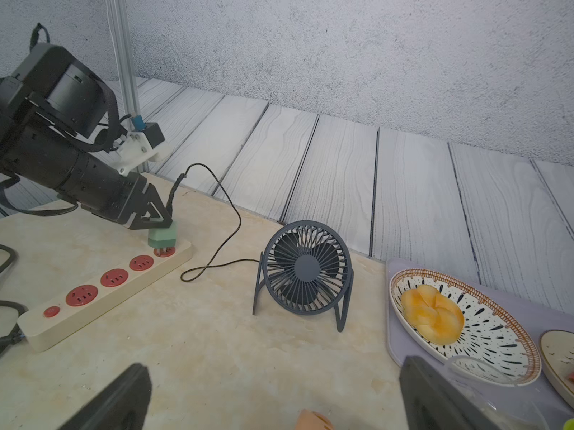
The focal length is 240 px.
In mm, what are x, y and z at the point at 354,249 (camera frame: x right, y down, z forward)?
(153, 77, 570)

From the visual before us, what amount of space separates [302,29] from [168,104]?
41.3 centimetres

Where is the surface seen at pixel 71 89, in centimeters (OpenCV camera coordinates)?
(-21.9, -11.9, 23.2)

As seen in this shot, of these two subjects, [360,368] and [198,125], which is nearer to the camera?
[360,368]

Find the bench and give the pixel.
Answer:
[221,353]

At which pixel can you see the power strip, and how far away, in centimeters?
(102, 294), 31.3 centimeters

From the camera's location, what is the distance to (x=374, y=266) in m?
0.516

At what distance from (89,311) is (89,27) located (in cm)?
68.1

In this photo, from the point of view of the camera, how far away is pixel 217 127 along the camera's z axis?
0.643 metres

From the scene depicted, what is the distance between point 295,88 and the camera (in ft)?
2.240

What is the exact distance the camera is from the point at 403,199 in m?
0.545

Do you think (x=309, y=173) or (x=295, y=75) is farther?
(x=295, y=75)

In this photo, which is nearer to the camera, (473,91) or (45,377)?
(45,377)

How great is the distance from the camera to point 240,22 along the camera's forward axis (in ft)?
2.098

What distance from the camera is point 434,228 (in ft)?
1.715

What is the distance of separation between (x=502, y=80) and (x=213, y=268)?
68.5cm

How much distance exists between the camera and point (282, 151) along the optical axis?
1.967ft

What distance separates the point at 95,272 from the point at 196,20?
2.163 ft

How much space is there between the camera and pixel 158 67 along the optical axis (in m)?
0.747
